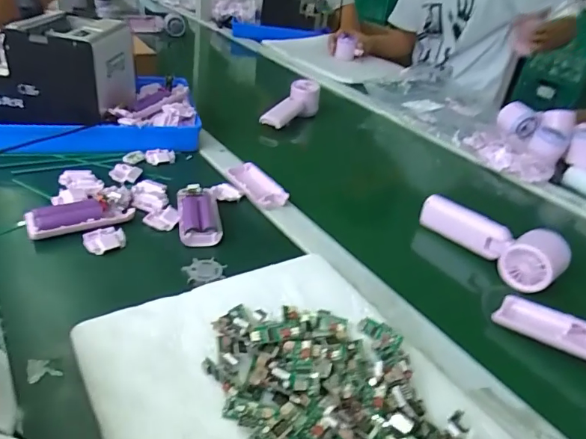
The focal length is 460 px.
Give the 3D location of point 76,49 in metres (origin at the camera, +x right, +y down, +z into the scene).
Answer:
(-0.279, -0.219, 0.587)

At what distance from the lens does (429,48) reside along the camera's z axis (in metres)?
1.390

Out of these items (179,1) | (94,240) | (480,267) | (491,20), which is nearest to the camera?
(94,240)

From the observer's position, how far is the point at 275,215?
0.573 metres

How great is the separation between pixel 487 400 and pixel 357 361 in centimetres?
11.2

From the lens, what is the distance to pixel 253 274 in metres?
0.447

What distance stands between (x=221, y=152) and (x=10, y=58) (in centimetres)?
30.4

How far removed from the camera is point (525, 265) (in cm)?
50.1

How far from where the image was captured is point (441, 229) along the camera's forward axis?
578 mm

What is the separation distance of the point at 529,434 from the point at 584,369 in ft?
0.393

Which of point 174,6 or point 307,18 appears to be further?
point 174,6

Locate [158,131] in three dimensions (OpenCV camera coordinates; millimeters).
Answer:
(-193, -125, 654)

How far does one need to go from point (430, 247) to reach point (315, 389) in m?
0.319

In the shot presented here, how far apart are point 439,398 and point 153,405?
0.211m

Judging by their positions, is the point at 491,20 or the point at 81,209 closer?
the point at 81,209

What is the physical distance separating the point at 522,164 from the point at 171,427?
0.681m

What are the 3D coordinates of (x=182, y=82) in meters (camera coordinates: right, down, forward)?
(-0.184, -0.226, 0.759)

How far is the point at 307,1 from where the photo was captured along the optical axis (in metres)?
1.396

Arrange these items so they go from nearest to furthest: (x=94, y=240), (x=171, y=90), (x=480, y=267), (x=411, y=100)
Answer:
(x=94, y=240)
(x=480, y=267)
(x=171, y=90)
(x=411, y=100)

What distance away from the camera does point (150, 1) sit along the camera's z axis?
1.774 m

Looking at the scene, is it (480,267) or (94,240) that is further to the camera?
(480,267)

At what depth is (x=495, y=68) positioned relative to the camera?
50.31 inches

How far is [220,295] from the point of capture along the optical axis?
419mm
